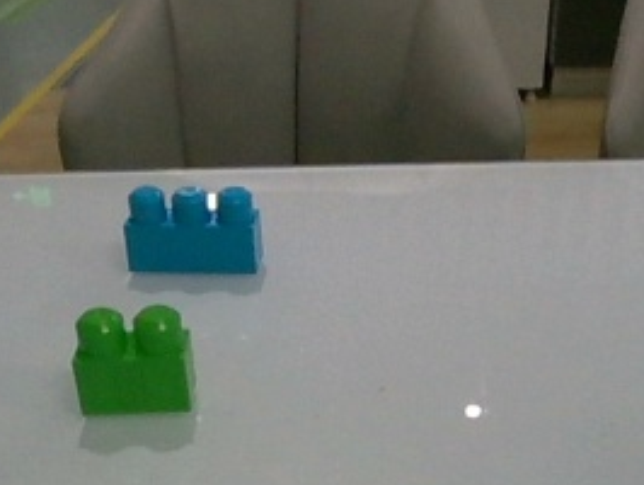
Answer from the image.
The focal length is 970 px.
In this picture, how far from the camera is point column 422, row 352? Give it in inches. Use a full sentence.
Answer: The camera sees point column 422, row 352 at a depth of 24.0 inches.
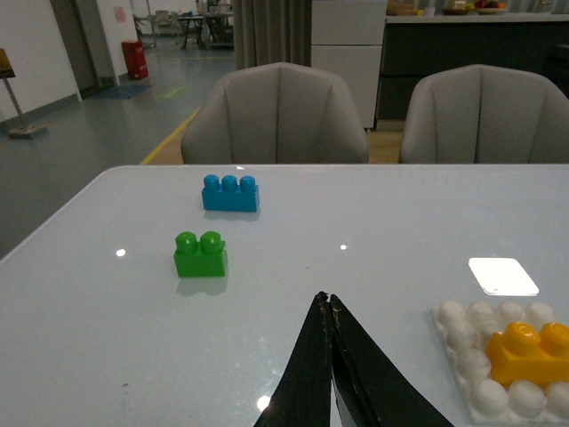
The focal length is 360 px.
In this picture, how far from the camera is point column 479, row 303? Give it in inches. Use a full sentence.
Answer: The camera sees point column 479, row 303 at a depth of 15.3 inches.
